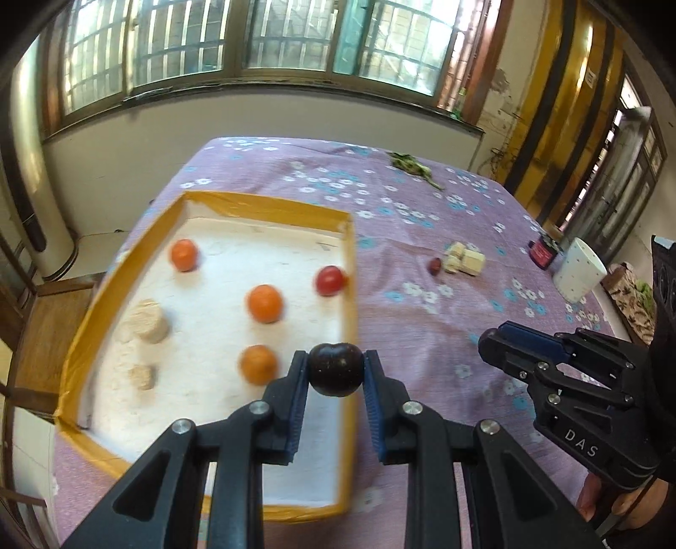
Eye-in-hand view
**Question:** Say the depth of point 234,259. Report lengths in millimeters. Answer in a sentence.
**Answer:** Point 234,259 lies at roughly 278 millimeters from the camera.

**Question:** Tell me the distance from the camera to point 410,443. Report lengths in millimeters. Answer in a sentence.
**Answer:** The range from the camera to point 410,443 is 66 millimeters.

**Question:** Hey, which is nearer the camera, point 348,153 or point 407,369? Answer in a sentence.
**Answer:** From the camera's viewpoint, the closer of point 348,153 and point 407,369 is point 407,369.

**Question:** What depth does the camera see point 111,316 at in millimeters? Answer in a sentence.
**Answer:** The distance between the camera and point 111,316 comes out to 179 millimeters.

